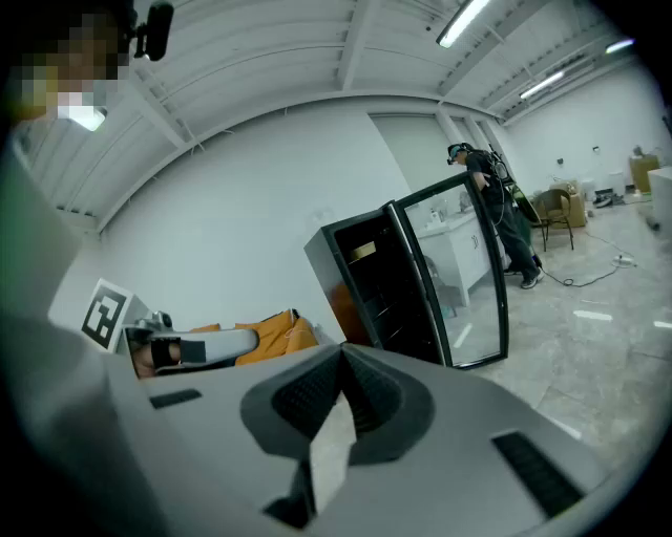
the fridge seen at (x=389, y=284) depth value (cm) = 90.0
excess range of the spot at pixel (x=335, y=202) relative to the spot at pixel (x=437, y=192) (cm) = 87.9
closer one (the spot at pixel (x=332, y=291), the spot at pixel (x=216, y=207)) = spot at pixel (x=332, y=291)
